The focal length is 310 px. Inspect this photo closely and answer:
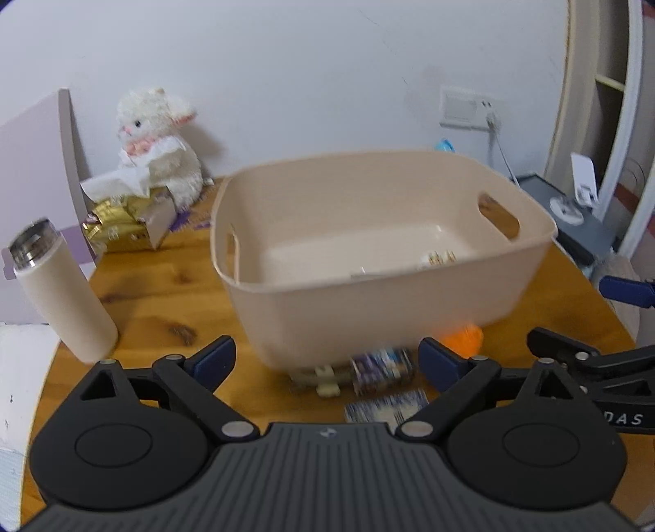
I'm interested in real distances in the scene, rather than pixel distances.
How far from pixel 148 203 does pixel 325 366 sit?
345 mm

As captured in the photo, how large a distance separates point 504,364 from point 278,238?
29.2 centimetres

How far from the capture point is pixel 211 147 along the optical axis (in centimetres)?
54.3

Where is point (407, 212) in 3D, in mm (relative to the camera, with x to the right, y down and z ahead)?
(104, -72, 393)

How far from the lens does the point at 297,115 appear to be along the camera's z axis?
0.535 m

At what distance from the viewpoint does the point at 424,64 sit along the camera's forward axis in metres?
0.495

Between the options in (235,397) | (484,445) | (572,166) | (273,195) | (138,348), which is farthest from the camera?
(572,166)

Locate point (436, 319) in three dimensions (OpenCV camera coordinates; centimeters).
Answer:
(8.4, 4.2, 22.7)

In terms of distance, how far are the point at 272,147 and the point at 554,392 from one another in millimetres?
599

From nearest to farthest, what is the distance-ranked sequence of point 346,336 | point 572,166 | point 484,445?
1. point 484,445
2. point 346,336
3. point 572,166

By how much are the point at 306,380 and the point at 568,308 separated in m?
0.327

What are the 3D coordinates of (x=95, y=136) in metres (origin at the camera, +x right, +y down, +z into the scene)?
(-0.485, -0.271, 0.454)

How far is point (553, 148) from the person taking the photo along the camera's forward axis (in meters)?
0.644

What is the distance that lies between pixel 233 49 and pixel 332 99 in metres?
0.215

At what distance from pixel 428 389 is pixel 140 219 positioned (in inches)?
16.18

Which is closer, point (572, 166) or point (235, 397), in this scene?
point (235, 397)

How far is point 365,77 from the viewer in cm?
50.5

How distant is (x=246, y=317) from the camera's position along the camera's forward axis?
19.5cm

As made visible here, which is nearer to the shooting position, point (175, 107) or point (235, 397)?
point (235, 397)

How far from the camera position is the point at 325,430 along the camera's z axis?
0.198ft

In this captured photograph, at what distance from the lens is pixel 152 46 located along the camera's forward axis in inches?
14.93

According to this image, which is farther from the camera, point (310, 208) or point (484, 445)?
point (310, 208)

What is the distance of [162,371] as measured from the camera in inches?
3.23
